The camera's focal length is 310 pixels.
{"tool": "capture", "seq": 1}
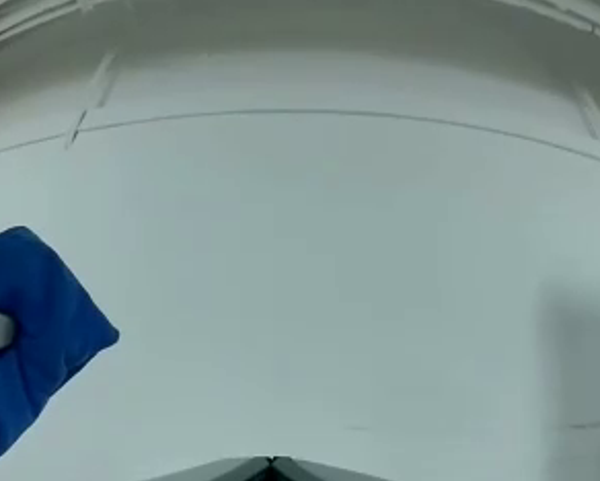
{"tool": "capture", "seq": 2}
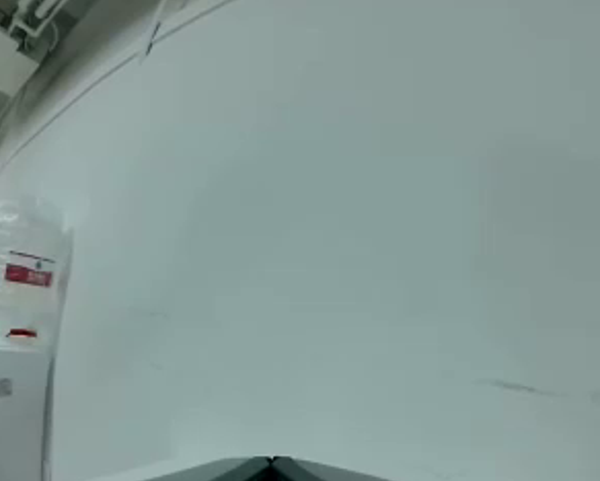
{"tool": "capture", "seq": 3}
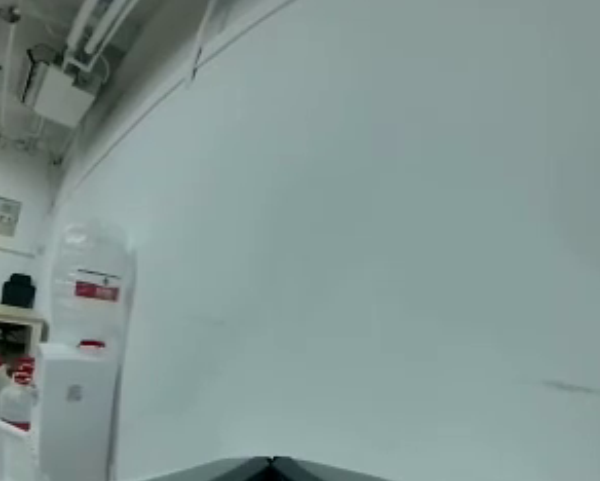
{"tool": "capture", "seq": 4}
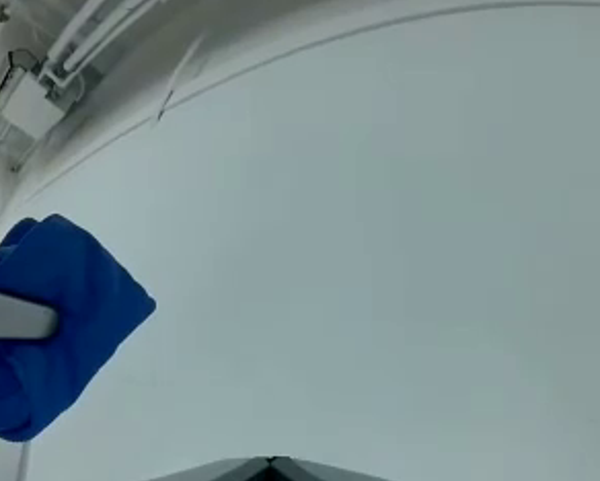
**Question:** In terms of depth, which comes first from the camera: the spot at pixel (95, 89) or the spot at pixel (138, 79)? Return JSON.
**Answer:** {"value": "spot at pixel (138, 79)"}

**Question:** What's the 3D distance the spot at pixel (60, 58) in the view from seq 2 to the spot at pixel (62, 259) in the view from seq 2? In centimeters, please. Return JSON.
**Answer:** {"value_cm": 254.0}

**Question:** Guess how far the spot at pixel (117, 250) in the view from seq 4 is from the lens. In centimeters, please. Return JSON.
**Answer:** {"value_cm": 91.3}

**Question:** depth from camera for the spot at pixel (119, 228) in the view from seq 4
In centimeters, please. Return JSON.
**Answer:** {"value_cm": 97.0}

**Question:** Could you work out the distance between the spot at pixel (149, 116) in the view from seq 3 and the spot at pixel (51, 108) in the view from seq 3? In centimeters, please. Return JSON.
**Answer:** {"value_cm": 195.5}

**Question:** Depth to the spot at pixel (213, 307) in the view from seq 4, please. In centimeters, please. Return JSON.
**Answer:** {"value_cm": 60.9}

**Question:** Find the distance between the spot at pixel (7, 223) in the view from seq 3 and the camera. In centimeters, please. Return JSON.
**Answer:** {"value_cm": 347.2}

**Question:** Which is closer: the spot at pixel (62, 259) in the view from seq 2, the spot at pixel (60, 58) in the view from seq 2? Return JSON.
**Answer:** {"value": "spot at pixel (62, 259) in the view from seq 2"}

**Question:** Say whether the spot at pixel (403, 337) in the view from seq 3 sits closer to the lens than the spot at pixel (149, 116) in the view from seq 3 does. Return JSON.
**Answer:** {"value": true}

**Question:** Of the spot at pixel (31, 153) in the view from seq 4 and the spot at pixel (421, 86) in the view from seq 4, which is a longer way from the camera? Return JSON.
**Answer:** {"value": "spot at pixel (31, 153) in the view from seq 4"}

